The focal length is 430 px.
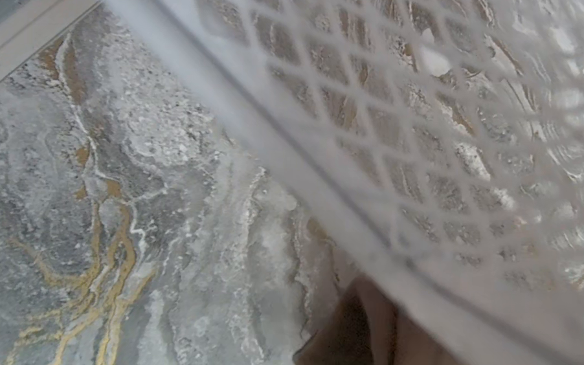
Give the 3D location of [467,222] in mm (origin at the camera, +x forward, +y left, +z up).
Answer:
(197, -84, -19)

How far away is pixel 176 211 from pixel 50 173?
1.71 inches

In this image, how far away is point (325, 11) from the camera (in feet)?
0.62

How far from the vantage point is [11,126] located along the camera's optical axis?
0.18 meters

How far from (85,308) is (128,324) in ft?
0.05

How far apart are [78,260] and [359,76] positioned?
126 millimetres

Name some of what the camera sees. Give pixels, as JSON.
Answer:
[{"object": "white mesh rack", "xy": [526, 24]}]

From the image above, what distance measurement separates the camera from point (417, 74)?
193mm

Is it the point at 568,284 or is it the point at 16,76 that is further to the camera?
the point at 568,284

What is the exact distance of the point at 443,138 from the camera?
0.20 metres

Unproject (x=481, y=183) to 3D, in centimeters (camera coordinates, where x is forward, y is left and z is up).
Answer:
(19.7, -9.2, -0.1)

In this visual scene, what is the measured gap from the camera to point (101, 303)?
7.25 inches

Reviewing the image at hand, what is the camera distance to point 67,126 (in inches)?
7.16

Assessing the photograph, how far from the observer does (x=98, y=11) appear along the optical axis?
18.2 centimetres

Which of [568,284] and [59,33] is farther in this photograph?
[568,284]

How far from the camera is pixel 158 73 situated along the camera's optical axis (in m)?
0.18

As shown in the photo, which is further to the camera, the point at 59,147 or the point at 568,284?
the point at 568,284
